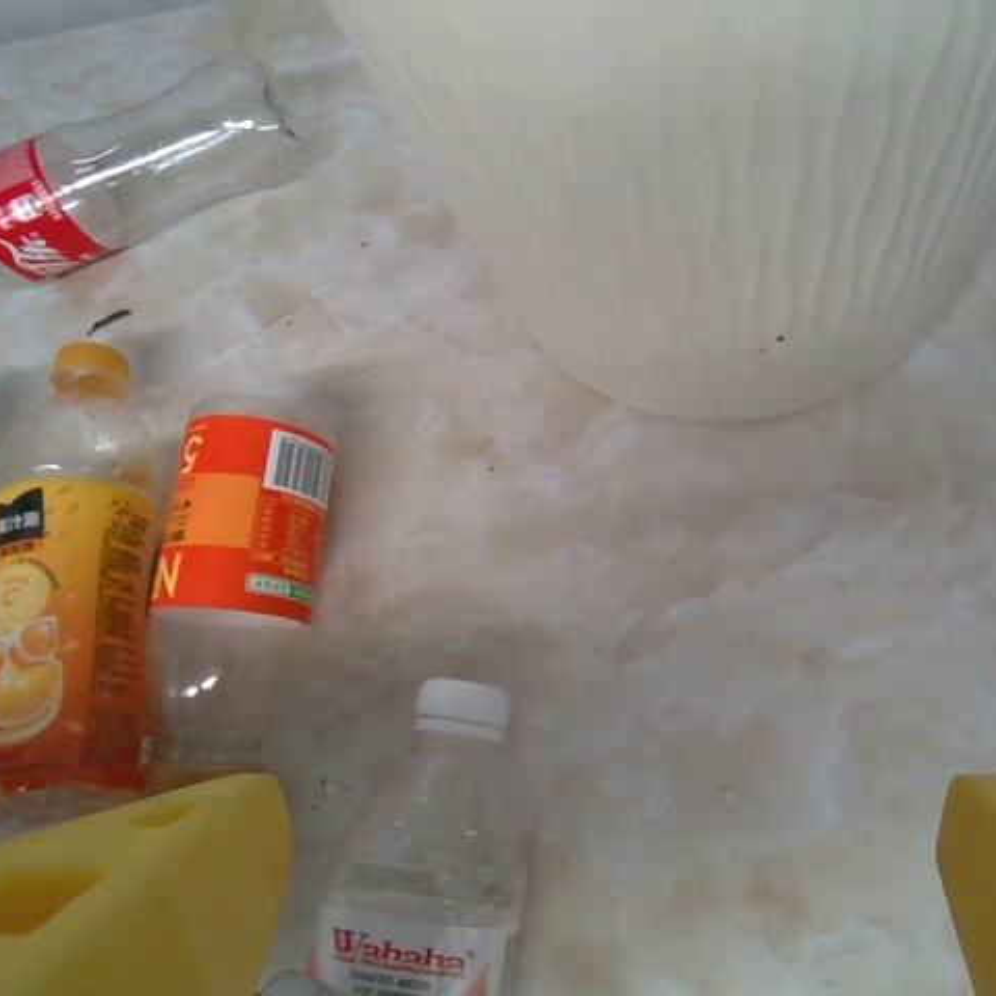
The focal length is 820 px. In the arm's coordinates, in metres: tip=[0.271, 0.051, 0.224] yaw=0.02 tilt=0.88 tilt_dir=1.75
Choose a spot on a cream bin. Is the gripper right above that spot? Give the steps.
Cream bin: pixel (714, 187)
Going straight down, the gripper lands at: (728, 847)
Error right in the image ≈ 0.016 m
Error up in the image ≈ 0.152 m
Image right, in the arm's axes = (cos(yaw), sin(yaw)) = (cos(0.02), sin(0.02)) = (1.000, 0.020)
Image up, in the arm's axes = (-sin(yaw), cos(yaw)) = (-0.020, 1.000)
Move = error right × image right + error up × image up = 0.016 × (1.000, 0.020) + 0.152 × (-0.020, 1.000) = (0.013, 0.152) m
New position = tip + move = (0.271, 0.051) + (0.013, 0.152) = (0.284, 0.203) m
Length of the move = √(0.013² + 0.152²) = 0.153 m
Lined up (within 0.02 m)? 0.153 ≥ 0.02, so no
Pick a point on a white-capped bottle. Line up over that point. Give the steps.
White-capped bottle: pixel (424, 872)
Going straight down, the gripper lands at: (728, 847)
Error right in the image ≈ -0.103 m
Error up in the image ≈ -0.007 m
Image right, in the arm's axes = (cos(yaw), sin(yaw)) = (cos(0.02), sin(0.02)) = (1.000, 0.020)
Image up, in the arm's axes = (-sin(yaw), cos(yaw)) = (-0.020, 1.000)
Move = error right × image right + error up × image up = -0.103 × (1.000, 0.020) + (-0.007) × (-0.020, 1.000) = (-0.103, -0.009) m
New position = tip + move = (0.271, 0.051) + (-0.103, -0.009) = (0.168, 0.042) m
Length of the move = √((-0.103)² + (-0.009)²) = 0.103 m
Lined up to begin with (within 0.02 m)? 0.103 ≥ 0.02, so no
